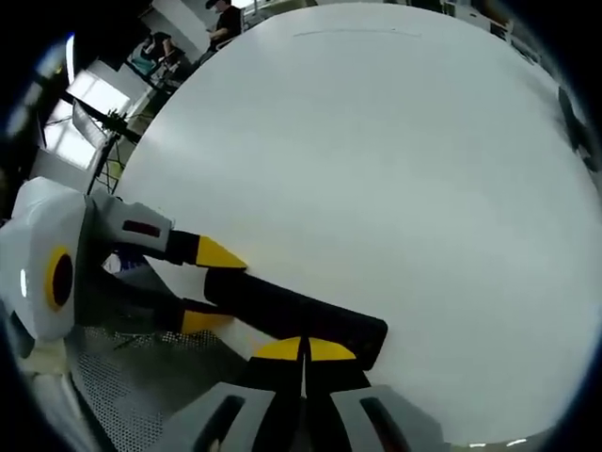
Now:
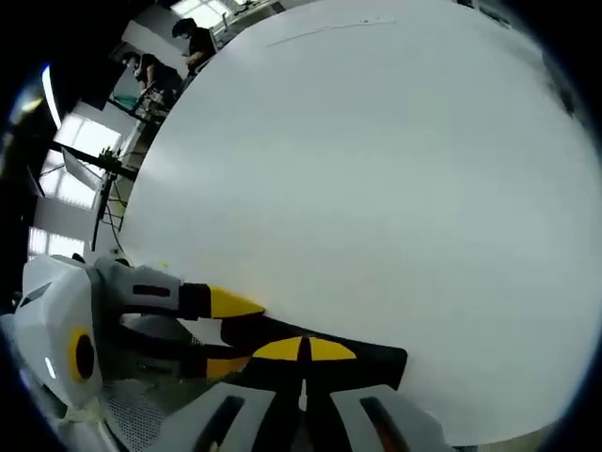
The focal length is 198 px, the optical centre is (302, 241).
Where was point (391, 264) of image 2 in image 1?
[379, 234]
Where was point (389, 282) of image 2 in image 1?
[375, 252]
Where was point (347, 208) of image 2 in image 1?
[342, 180]
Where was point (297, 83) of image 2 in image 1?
[313, 70]
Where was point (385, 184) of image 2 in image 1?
[380, 163]
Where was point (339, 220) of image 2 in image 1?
[333, 190]
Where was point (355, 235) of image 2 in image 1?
[346, 204]
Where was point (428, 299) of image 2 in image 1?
[412, 274]
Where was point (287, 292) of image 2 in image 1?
[273, 252]
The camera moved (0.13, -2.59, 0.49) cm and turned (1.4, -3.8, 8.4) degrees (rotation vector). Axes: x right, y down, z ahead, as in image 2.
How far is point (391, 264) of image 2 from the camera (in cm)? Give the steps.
Match in image 1: (379, 234)
Lens distortion: too large to triangulate
Depth by eye: about 12.6 cm
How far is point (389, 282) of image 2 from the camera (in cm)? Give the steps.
Match in image 1: (375, 252)
Lens distortion: too large to triangulate
Depth by eye: about 12.5 cm
